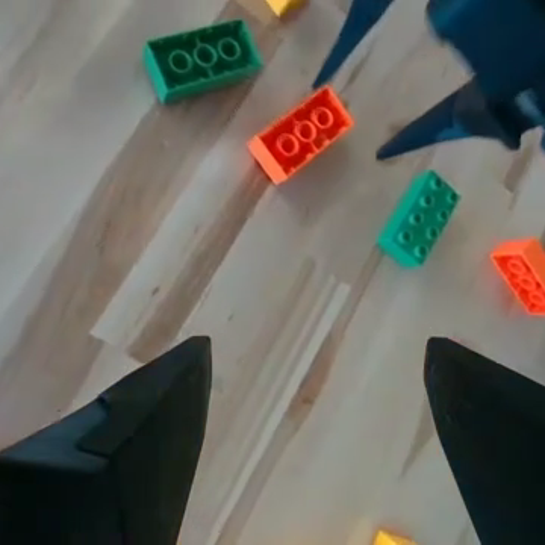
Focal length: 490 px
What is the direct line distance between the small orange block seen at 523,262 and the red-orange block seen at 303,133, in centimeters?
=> 19.6cm
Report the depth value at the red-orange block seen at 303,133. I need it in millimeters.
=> 320mm
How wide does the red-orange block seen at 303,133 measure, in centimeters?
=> 3.2cm
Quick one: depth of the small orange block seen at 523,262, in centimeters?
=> 37.3cm
